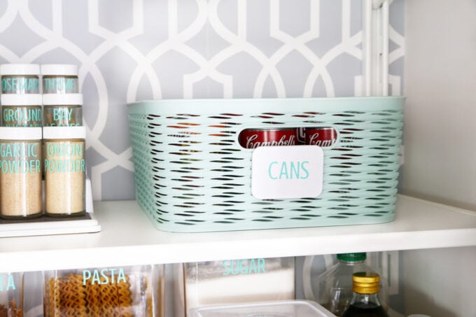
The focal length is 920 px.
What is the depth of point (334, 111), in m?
1.19
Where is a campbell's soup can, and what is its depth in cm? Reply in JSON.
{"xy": [267, 137], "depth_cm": 117.5}
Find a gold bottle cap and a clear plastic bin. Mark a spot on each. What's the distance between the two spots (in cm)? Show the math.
Gold bottle cap: at (365, 283), depth ≈ 126.4 cm
Clear plastic bin: at (239, 281), depth ≈ 131.3 cm
Offset in the image plane ≈ 17.5 cm
Depth offset = 131.3 - 126.4 = 4.9 cm
Straight-line distance = sqrt(offset in the image plane^2 + depth offset^2) = sqrt(17.5^2 + 4.9^2) = 18.2 cm
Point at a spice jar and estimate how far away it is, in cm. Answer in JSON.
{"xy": [64, 171], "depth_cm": 118.7}
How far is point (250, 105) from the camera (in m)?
1.16
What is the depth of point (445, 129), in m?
1.38
